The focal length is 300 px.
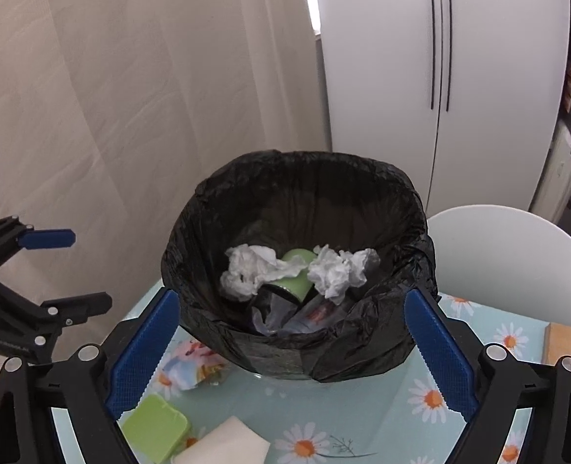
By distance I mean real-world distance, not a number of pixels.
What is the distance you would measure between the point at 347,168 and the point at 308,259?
0.406 feet

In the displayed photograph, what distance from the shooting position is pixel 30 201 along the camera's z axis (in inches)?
16.07

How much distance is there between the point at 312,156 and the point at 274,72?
27.47 inches

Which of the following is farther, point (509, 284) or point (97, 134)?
point (97, 134)

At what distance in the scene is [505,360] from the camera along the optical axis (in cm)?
6.3

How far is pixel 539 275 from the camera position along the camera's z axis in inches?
13.22

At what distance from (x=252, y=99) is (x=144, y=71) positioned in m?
0.383

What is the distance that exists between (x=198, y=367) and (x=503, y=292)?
0.449 meters

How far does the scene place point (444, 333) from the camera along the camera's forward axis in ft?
0.269

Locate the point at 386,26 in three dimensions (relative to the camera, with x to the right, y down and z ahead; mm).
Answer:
(379, -757, 890)

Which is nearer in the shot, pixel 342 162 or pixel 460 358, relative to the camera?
pixel 460 358

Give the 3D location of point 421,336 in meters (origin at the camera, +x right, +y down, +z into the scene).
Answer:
(0.049, 0.038, 0.097)

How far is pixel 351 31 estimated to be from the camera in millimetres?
976

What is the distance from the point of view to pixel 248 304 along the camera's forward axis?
0.357 metres

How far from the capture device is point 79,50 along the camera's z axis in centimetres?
39.3

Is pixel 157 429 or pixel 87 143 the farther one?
pixel 87 143

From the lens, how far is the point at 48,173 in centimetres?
42.9
